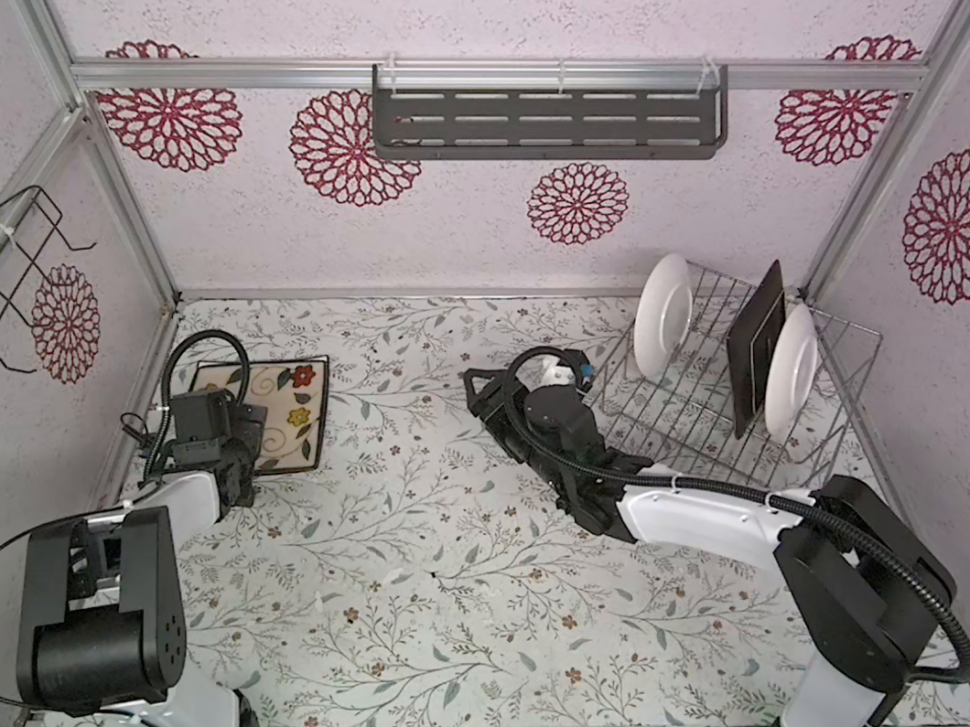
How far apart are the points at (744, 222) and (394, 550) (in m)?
0.801
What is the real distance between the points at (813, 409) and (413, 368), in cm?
64.8
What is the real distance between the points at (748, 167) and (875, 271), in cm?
27.5
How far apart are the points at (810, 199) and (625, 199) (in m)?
0.308
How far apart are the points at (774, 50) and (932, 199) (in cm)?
31.8
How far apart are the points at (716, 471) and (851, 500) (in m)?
0.508
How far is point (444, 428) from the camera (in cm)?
106.1
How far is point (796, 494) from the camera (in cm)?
53.1
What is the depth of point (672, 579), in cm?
90.7
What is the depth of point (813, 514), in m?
0.514
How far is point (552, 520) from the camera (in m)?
0.961
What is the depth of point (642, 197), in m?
1.135
